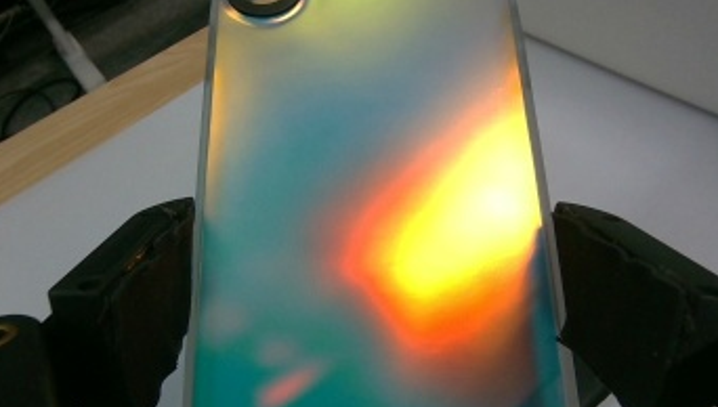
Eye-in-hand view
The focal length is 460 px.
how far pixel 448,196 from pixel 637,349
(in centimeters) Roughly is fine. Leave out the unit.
4
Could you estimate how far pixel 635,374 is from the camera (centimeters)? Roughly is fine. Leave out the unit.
7
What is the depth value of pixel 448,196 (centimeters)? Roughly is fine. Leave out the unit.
9
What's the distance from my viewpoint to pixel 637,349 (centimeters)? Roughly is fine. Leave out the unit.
7
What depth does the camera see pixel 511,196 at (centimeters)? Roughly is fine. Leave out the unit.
9
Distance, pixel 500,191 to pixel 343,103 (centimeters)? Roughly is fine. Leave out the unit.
3
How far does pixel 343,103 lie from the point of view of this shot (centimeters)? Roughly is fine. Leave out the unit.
9
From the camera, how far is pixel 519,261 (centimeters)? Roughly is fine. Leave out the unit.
8
